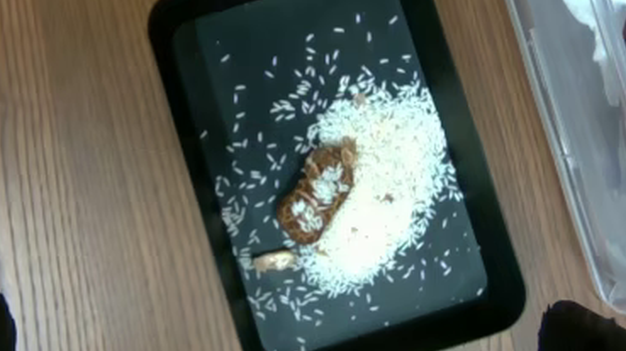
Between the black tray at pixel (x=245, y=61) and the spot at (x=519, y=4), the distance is 20.4 cm.
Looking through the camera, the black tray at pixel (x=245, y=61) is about 38.7 cm away.
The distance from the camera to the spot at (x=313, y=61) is 39.1 cm.
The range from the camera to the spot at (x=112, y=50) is 38.1 cm.
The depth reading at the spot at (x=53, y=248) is 38.3 cm.
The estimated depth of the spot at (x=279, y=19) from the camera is 38.8 cm.
